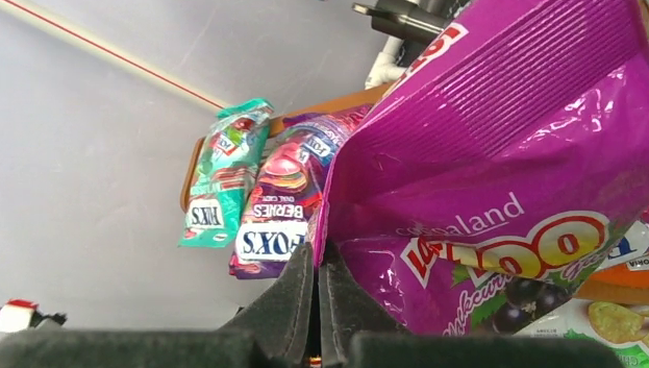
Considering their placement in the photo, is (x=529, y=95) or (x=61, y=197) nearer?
(x=529, y=95)

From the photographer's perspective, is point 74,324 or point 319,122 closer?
point 319,122

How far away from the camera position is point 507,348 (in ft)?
0.107

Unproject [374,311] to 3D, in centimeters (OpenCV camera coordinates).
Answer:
(1.0, 2.5, 8.8)

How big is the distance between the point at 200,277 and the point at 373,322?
2.647ft

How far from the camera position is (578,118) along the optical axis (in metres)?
0.111

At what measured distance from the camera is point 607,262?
1.008 ft

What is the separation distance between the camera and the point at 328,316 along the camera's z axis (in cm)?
8.4

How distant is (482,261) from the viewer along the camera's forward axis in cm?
13.8

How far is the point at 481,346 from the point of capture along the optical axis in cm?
3.3

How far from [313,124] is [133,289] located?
560mm

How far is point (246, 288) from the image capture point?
90.2 centimetres

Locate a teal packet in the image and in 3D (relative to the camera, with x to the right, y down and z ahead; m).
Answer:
(219, 177), at (-0.106, -0.006, 0.455)

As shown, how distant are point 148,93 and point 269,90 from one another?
0.652 ft

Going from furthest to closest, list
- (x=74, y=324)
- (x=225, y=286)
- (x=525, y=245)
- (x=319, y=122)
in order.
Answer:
(x=225, y=286), (x=74, y=324), (x=319, y=122), (x=525, y=245)

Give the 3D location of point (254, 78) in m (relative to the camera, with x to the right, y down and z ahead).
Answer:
(-0.116, -0.174, 0.752)

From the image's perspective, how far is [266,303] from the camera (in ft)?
0.300
